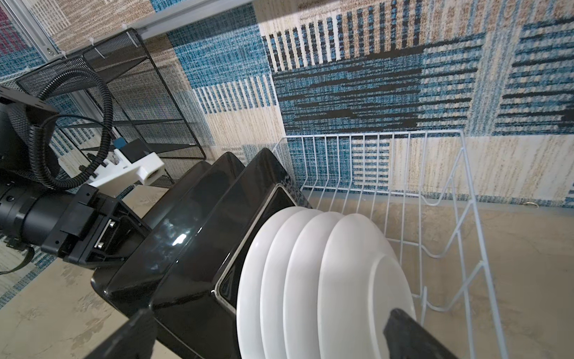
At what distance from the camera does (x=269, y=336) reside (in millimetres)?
194

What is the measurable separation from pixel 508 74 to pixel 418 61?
11.4cm

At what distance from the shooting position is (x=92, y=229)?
0.213 m

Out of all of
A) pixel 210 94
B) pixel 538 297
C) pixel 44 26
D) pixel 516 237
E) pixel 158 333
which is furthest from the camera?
pixel 44 26

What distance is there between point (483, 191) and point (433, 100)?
19.1cm

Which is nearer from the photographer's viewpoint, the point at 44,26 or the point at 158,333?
the point at 158,333

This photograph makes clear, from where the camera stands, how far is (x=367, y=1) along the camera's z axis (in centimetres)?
36.2

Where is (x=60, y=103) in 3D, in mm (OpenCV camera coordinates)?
(-675, -210, 673)

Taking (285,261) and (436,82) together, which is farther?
(436,82)

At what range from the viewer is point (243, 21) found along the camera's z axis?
0.435 metres

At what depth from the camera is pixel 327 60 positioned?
0.428 m

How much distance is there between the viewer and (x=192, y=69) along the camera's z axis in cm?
53.2

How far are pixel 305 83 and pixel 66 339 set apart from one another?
2.114 ft

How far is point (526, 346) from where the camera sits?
283mm

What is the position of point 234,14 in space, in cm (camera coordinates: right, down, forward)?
(-9.6, -27.4, 43.3)

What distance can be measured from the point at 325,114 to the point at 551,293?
400 mm

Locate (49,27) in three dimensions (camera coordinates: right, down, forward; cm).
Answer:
(-62.2, -36.9, 59.5)

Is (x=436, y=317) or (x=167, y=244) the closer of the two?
(x=167, y=244)

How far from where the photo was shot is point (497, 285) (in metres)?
0.337

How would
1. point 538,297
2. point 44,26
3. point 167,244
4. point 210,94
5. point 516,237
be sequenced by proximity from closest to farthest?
point 167,244, point 538,297, point 516,237, point 210,94, point 44,26

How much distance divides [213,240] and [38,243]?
0.552ft

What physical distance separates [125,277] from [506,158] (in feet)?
1.837

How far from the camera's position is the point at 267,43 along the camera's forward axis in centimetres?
44.6
